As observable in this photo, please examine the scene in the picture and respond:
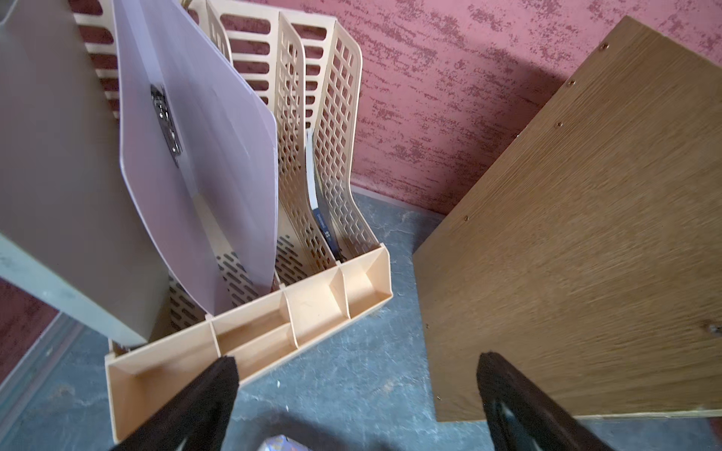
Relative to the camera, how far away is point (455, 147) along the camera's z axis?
510mm

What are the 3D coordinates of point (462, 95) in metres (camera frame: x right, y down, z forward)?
(0.179, -0.206, 0.434)

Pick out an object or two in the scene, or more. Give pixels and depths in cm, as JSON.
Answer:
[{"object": "beige slotted file organizer", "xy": [298, 303], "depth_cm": 36.2}]

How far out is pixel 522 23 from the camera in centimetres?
35.2

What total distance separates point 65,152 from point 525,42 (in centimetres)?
52.3

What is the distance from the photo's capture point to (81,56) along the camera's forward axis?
22.8cm

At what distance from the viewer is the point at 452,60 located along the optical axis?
0.396 metres

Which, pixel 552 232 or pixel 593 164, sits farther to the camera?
pixel 552 232

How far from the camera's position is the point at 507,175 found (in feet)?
1.037

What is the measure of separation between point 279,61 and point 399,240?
36.3cm

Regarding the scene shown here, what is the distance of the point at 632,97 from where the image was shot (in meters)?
0.205

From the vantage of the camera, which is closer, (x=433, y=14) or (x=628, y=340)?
(x=628, y=340)

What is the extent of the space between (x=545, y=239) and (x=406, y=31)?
0.329m

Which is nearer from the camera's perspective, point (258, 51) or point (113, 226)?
point (113, 226)

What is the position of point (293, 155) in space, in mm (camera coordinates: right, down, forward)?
(-99, -99, 389)

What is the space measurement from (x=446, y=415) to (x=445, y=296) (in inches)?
5.92

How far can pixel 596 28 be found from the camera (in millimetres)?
347

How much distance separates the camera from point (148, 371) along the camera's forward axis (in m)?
0.265
